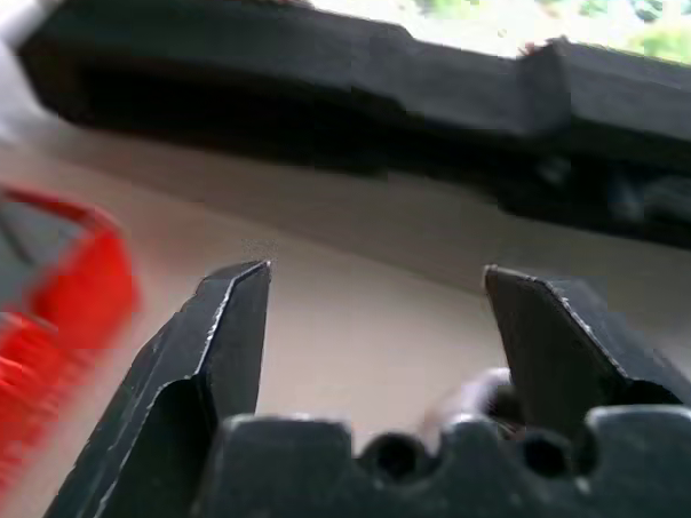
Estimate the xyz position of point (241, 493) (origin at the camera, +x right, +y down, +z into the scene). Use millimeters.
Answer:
(-11, 25, 48)

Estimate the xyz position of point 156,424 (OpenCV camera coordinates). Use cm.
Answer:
(-2.5, 2.2, 6.0)

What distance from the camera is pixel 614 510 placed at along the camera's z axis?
0.046 metres

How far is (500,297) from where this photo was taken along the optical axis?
10.1 cm

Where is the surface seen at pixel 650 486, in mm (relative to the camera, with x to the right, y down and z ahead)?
(33, 25, 49)

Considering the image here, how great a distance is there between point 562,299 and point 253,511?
0.189 ft

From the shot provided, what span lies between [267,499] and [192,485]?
26 millimetres

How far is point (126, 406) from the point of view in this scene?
60 mm

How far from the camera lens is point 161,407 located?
0.200 ft

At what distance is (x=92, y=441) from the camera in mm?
59

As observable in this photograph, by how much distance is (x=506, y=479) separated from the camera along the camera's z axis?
49mm

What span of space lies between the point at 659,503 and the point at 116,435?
2.51 inches

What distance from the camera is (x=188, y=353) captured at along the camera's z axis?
6.5 cm

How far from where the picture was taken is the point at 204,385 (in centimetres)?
6.3

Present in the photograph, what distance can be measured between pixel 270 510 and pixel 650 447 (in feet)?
0.146

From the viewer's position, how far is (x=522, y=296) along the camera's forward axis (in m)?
0.089

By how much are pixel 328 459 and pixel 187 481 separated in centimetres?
2.7
